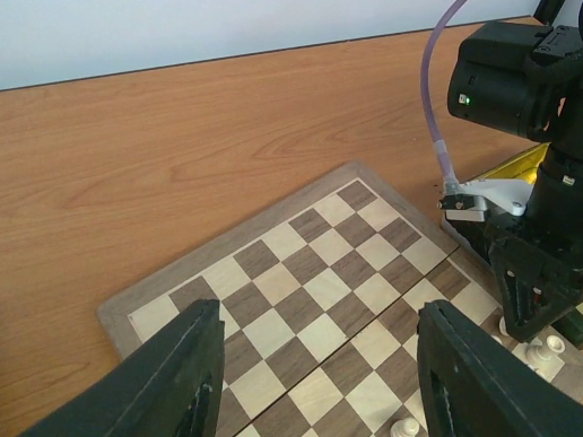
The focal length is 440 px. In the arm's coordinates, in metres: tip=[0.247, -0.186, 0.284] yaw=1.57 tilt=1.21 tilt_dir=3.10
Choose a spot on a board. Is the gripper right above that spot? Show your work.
Board: pixel (321, 281)
Going straight down, the gripper lands: below the picture
Gap right in the picture ≈ 0.028 m
Gap up in the picture ≈ 0.154 m
Picture right, in the arm's axes = (cos(yaw), sin(yaw)) = (cos(1.57), sin(1.57)) = (0.001, 1.000)
Picture up, in the arm's axes = (-sin(yaw), cos(yaw)) = (-1.000, 0.001)
Move = gap right × picture right + gap up × picture up = 0.028 × (0.001, 1.000) + 0.154 × (-1.000, 0.001) = (-0.154, 0.028) m
Target = tip + move = (0.247, -0.186) + (-0.154, 0.028) = (0.093, -0.158) m
Distance to move = √((-0.154)² + 0.028²) = 0.157 m
Lined up (within 0.02 m)? 0.157 ≥ 0.02, so no
